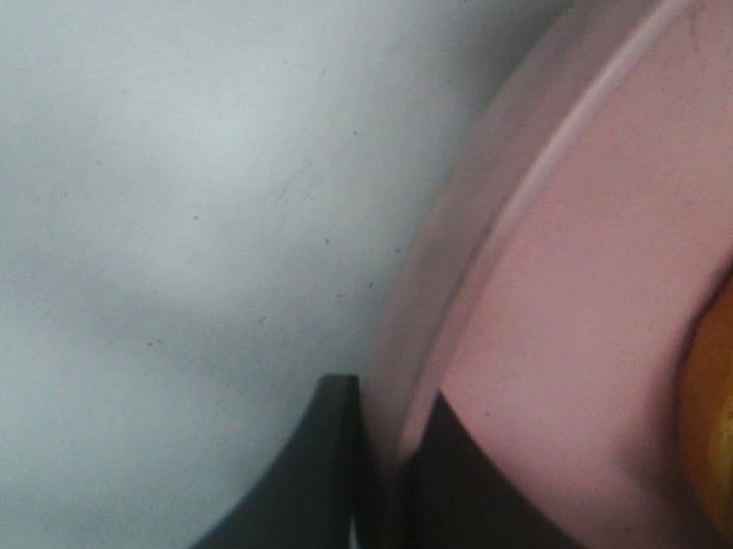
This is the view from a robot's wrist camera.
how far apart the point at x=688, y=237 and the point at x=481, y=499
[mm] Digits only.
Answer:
76
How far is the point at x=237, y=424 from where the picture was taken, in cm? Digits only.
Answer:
20.4
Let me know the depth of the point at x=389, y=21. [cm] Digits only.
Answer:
17.7
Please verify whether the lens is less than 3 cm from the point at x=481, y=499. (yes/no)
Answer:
no
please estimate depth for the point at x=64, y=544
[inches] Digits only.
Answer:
7.7
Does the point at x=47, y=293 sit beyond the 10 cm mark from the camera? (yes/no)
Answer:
yes
